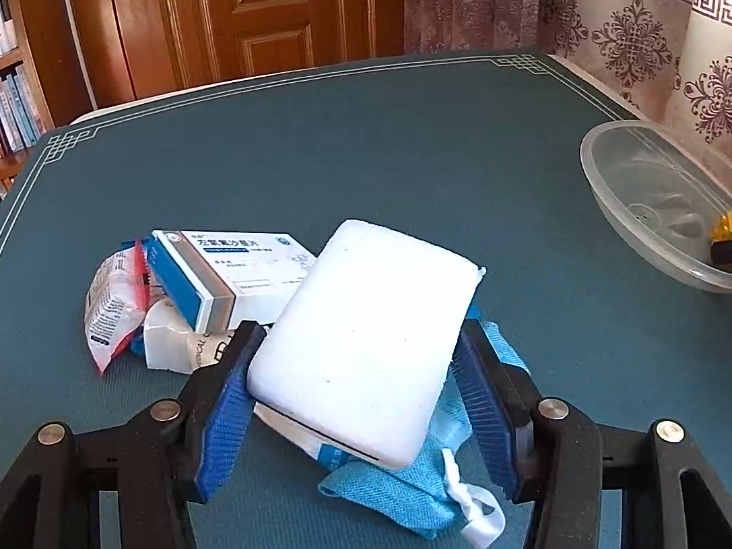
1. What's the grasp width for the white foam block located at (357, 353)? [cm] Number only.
4.3
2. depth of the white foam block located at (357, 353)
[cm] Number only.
9.6
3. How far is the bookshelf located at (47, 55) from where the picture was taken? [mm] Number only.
659
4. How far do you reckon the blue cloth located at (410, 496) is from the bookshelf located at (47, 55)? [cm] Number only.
99.7
